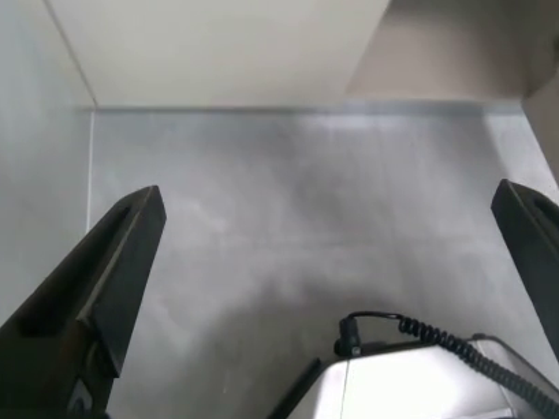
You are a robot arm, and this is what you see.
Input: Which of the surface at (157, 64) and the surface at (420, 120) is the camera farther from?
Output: surface at (420, 120)
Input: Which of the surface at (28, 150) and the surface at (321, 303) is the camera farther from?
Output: surface at (321, 303)
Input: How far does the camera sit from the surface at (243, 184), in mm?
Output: 862
